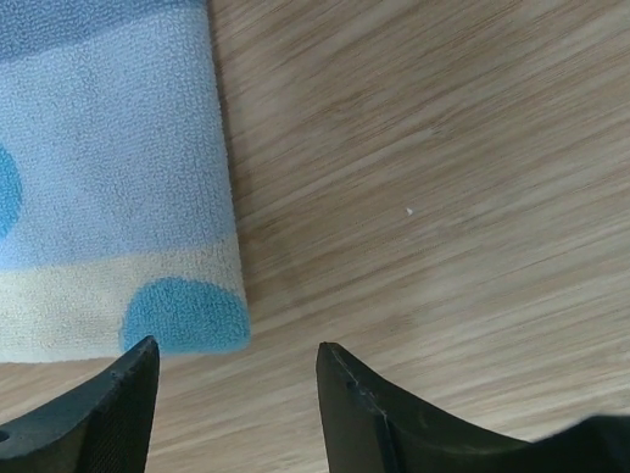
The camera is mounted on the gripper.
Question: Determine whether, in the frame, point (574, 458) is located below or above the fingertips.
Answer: below

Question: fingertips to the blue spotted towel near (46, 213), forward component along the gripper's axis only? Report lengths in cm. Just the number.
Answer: 3.6

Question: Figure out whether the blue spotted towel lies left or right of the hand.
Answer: left

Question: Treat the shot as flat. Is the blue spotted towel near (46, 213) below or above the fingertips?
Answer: above

